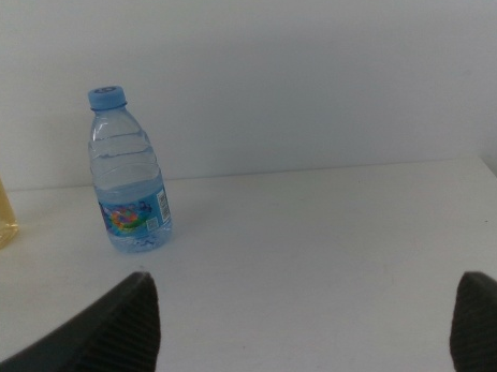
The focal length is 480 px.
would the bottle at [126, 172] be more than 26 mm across yep
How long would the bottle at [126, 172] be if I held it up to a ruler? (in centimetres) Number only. 16.6
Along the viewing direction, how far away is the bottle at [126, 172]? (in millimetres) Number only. 475
